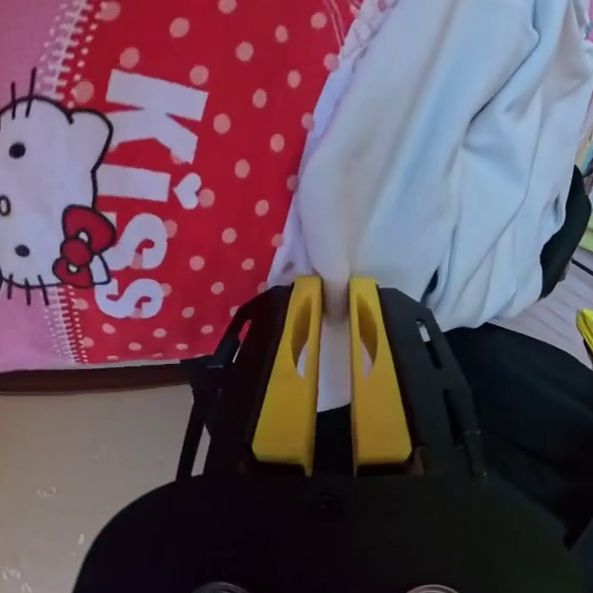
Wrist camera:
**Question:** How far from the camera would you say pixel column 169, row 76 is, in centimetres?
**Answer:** About 8.6 centimetres from the camera.

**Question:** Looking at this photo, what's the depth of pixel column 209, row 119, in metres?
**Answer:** About 0.103 metres.

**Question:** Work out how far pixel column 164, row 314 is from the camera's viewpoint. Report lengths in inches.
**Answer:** Around 5.9 inches.

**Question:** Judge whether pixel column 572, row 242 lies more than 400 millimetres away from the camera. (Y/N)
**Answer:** Y

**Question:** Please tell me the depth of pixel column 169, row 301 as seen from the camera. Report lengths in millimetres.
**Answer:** That's 145 millimetres.

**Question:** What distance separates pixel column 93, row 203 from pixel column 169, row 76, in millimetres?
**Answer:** Roughly 58 millimetres in a straight line.

